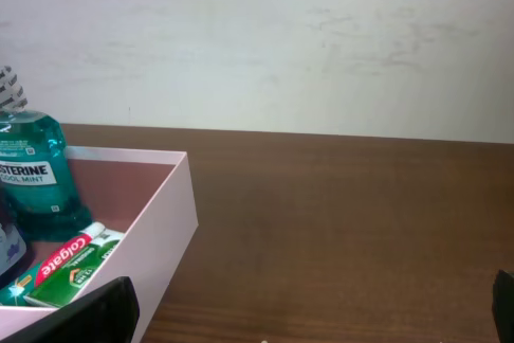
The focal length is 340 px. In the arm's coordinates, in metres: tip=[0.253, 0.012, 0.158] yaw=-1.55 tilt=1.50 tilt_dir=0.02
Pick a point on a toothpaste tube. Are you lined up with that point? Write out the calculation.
Toothpaste tube: at (10, 296)
Going straight down, the gripper lands: below the image
Gap right in the image ≈ -0.228 m
Gap up in the image ≈ 0.118 m
Image right, in the arm's axes = (cos(yaw), sin(yaw)) = (cos(-1.55), sin(-1.55)) = (0.021, -1.000)
Image up, in the arm's axes = (-sin(yaw), cos(yaw)) = (1.000, 0.021)
Move = gap right × image right + gap up × image up = -0.228 × (0.021, -1.000) + 0.118 × (1.000, 0.021) = (0.113, 0.230) m
Goal = tip + move = (0.253, 0.012) + (0.113, 0.230) = (0.366, 0.242) m
Length of the move = √(0.113² + 0.230²) = 0.256 m
Lined up (within 0.02 m)? 0.256 ≥ 0.02, so no
